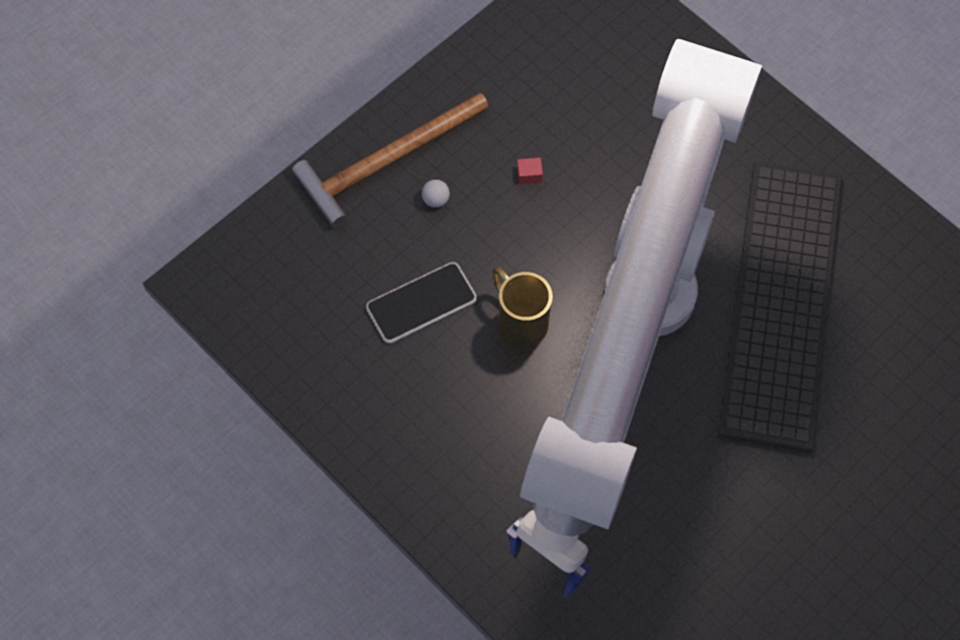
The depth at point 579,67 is 2.5 metres.
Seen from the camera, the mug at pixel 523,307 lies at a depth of 2.3 metres.
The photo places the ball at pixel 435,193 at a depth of 2.3 metres.
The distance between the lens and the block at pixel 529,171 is 2.4 metres.
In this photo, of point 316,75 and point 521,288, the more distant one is point 316,75.
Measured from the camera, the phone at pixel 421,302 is 2.3 metres away.
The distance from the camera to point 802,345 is 2.3 metres.
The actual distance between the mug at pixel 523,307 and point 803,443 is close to 0.4 metres.
